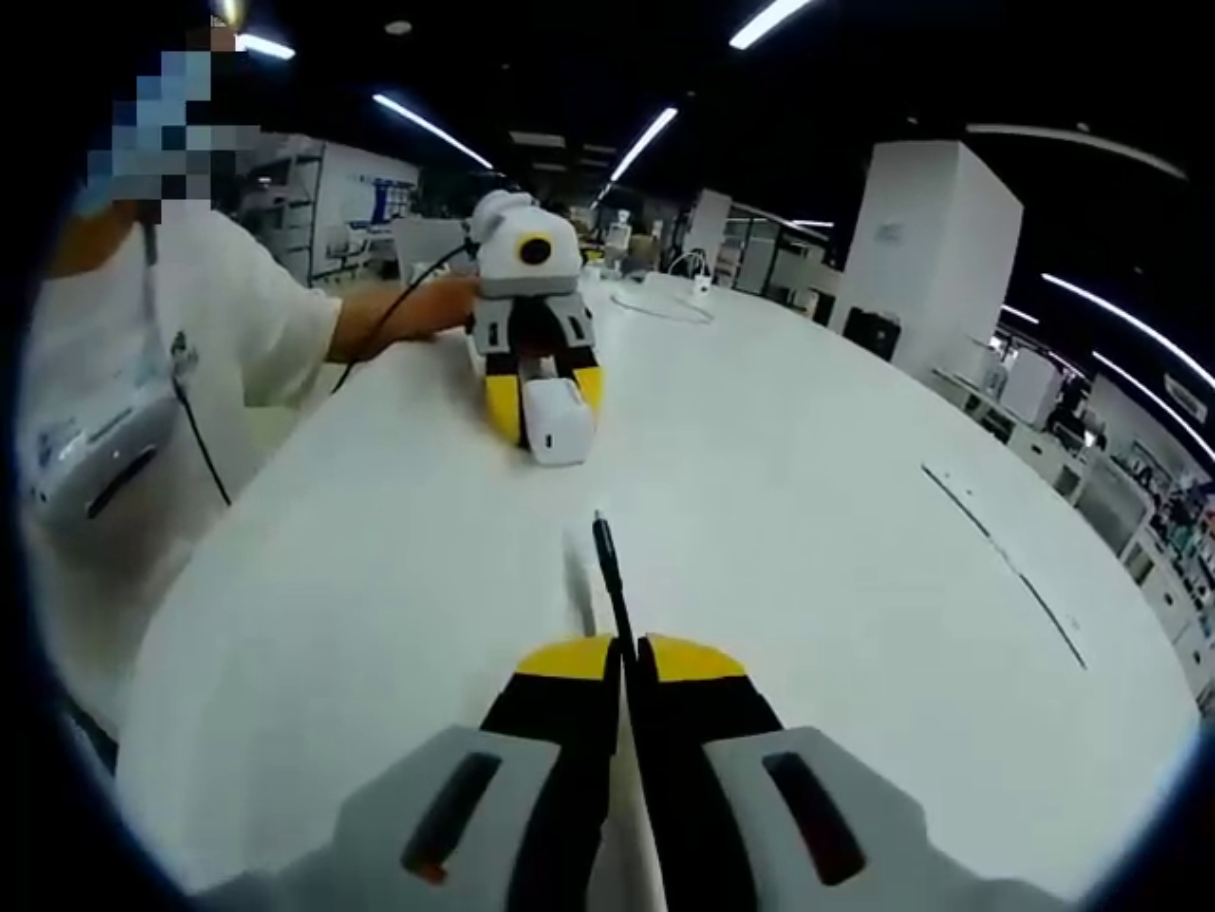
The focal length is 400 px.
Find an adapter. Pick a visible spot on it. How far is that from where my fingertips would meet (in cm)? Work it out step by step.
Where the fingertips would meet: pixel (661, 627), depth ≈ 12.8 cm
Adapter: pixel (557, 422), depth ≈ 22.3 cm
Forward = object depth - fingertip depth = 22.3 - 12.8 = 9.5 cm
Right of the fingertips ≈ -5.1 cm
Down from the fingertips ≈ -7.8 cm
Straight-line distance = √(forward² + right² + down²) = √(9.5² + (-5.1)² + (-7.8)²) = 13.3 cm
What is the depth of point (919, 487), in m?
0.317
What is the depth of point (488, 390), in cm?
24.6
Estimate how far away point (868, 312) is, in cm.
238.6
